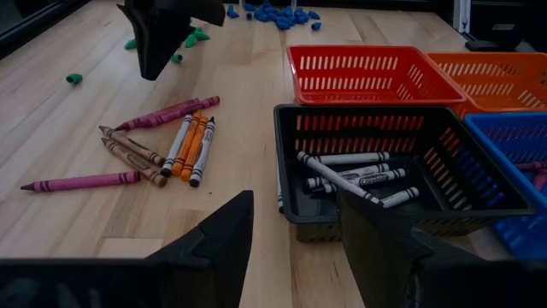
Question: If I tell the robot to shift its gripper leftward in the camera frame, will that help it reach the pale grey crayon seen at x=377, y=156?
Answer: no

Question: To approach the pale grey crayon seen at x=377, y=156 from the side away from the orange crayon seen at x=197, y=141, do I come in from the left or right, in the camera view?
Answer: right

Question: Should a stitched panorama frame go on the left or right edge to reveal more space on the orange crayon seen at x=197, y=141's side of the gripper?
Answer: left

